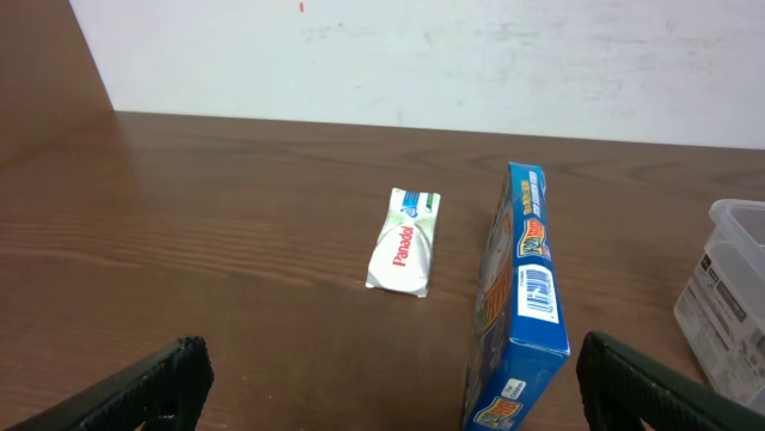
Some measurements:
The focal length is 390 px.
In the pointing direction, the distance still to close between the jaws and the blue box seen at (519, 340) is 5.4 cm.
The horizontal offset in the image from the tool tip to the blue box is 5.7 cm right.
